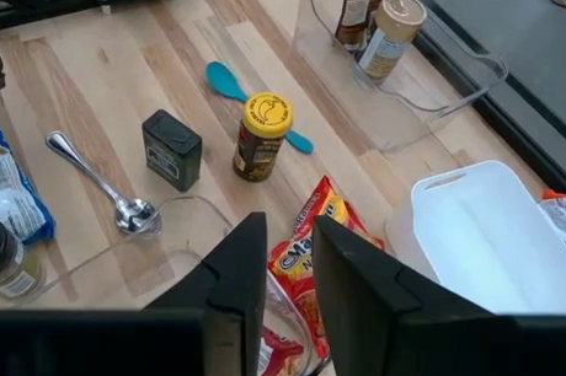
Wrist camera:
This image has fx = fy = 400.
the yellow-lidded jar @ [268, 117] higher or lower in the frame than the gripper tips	higher
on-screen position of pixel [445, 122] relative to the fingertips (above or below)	above
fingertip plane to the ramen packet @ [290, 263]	8.7 inches
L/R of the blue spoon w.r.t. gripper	left
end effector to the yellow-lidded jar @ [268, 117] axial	11.1 inches
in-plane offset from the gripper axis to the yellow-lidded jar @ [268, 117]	right by 0.1 inches; down by 1.5 inches
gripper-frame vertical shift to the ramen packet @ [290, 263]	down by 6.4 inches
